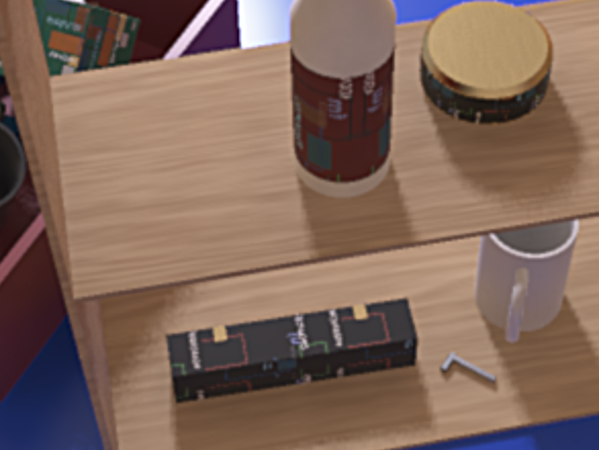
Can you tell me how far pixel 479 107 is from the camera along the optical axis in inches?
37.07

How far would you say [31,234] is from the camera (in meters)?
1.10

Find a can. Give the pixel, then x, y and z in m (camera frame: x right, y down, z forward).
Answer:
[485, 62], at (0.119, -0.104, 0.945)

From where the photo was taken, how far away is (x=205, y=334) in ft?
3.73

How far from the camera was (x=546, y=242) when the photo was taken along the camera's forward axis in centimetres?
118.6

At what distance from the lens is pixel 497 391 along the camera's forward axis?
3.774 feet

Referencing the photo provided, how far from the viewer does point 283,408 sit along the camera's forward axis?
1146 mm

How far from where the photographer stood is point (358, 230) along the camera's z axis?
2.998ft
